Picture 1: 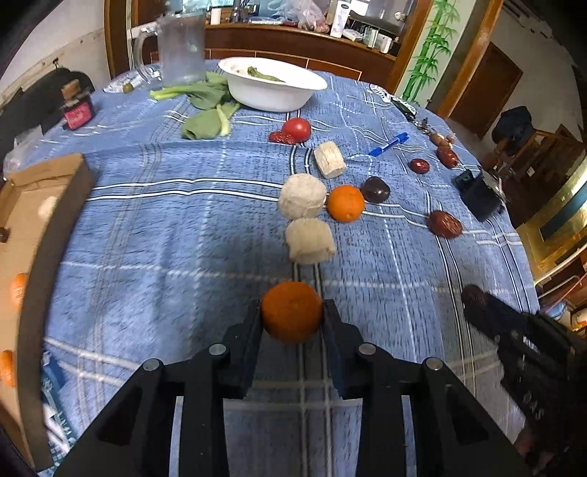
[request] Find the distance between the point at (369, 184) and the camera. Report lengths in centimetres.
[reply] 20.0 cm
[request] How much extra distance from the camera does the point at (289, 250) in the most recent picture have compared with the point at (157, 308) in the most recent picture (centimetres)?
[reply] 4.1 cm
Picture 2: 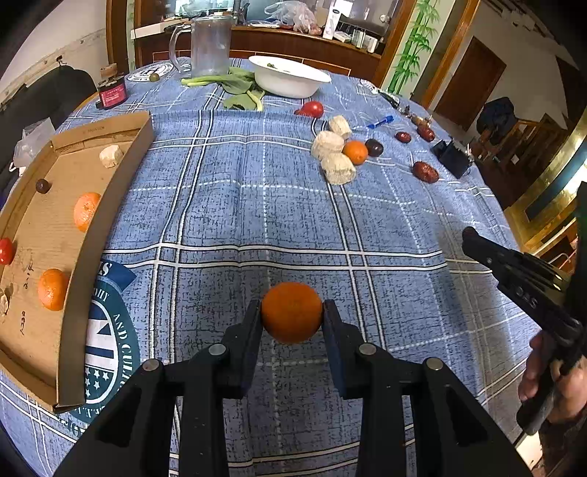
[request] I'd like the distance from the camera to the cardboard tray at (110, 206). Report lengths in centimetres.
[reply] 14.7 cm
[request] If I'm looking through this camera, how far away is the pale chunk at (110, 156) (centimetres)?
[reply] 17.7 cm
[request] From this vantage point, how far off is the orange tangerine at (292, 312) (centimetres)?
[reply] 10.4 cm
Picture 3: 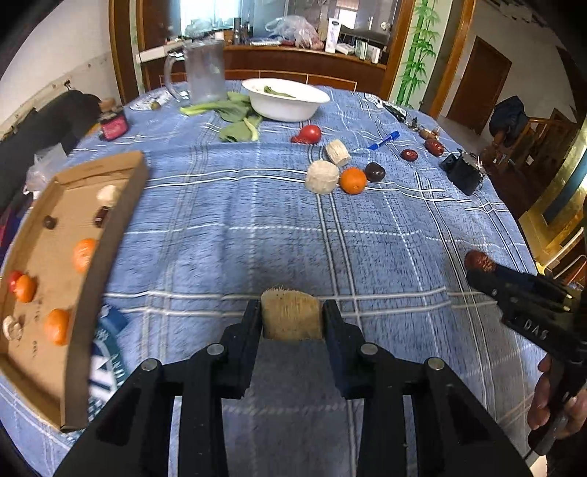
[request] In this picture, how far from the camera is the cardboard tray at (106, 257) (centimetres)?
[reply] 15.8 cm
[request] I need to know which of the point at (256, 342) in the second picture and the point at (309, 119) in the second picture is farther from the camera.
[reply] the point at (309, 119) in the second picture
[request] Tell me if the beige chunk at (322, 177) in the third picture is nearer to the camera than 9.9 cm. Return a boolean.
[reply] false
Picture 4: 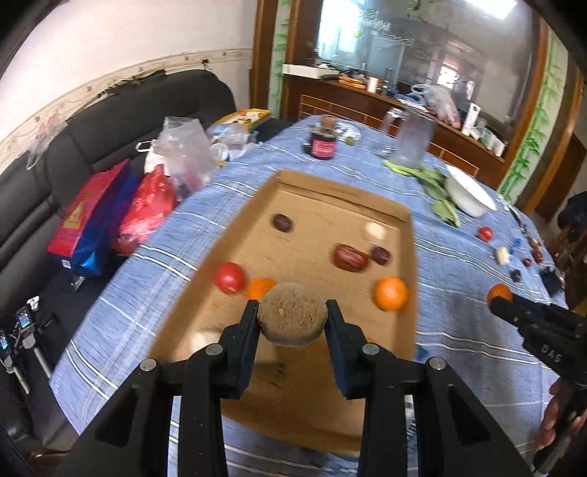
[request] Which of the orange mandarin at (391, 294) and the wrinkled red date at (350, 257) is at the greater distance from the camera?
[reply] the wrinkled red date
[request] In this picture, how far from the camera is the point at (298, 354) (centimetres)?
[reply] 18.6 cm
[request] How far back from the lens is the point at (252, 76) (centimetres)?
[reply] 112.2 cm
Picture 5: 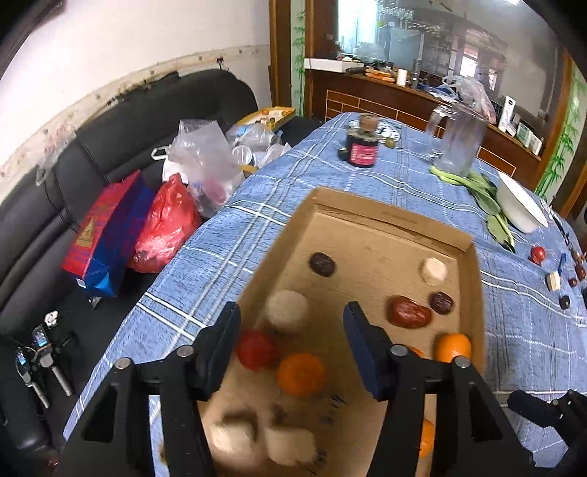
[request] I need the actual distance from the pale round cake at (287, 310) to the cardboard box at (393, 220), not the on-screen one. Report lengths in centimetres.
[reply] 15.8 cm
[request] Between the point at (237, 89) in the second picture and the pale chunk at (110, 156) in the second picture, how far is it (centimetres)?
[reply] 24.4 cm
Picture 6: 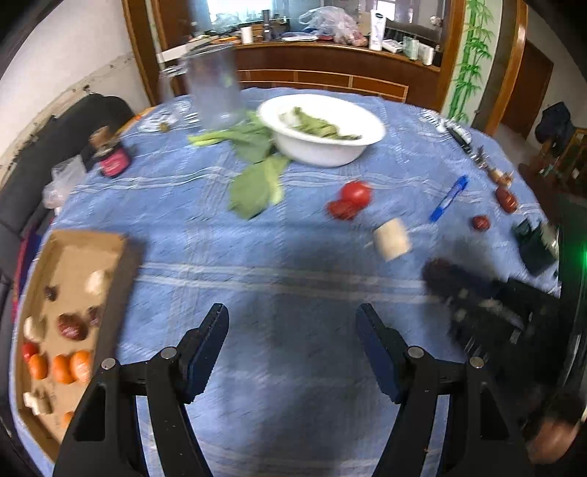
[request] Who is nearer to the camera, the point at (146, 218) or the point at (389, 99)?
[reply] the point at (146, 218)
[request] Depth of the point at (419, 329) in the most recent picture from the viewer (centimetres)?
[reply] 16.0 cm
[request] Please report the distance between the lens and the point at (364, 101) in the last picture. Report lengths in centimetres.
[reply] 36.9 cm
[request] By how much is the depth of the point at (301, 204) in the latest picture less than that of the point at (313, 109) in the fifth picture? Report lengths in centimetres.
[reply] 85.6 cm
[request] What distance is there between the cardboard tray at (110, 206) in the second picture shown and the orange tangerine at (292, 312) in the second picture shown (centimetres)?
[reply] 17.7 cm
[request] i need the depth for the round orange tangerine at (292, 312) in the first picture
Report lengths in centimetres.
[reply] 10.4 cm
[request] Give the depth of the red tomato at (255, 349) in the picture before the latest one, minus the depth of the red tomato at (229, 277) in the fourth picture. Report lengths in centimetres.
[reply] -5.7 cm
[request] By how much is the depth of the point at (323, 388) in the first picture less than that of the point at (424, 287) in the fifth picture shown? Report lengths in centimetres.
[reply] 8.4 cm
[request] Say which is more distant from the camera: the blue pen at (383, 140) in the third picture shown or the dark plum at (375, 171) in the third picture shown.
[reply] the blue pen
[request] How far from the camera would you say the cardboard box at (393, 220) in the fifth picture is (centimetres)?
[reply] 23.6 cm
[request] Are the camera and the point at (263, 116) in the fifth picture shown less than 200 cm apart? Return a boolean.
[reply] true
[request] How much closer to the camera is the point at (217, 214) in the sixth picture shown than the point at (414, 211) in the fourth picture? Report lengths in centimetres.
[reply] 11.0 cm
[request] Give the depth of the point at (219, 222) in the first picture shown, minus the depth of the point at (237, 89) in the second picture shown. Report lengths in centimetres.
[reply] -14.7 cm
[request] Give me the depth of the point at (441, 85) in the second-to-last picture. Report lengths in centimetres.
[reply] 69.4 cm
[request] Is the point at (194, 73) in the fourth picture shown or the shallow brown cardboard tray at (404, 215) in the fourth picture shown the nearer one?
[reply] the shallow brown cardboard tray at (404, 215) in the fourth picture shown
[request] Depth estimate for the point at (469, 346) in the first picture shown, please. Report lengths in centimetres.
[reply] 14.6 cm
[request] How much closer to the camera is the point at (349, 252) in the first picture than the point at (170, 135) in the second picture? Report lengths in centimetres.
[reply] 5.7 cm
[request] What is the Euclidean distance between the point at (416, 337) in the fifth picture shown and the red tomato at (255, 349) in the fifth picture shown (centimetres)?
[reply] 14.2 cm
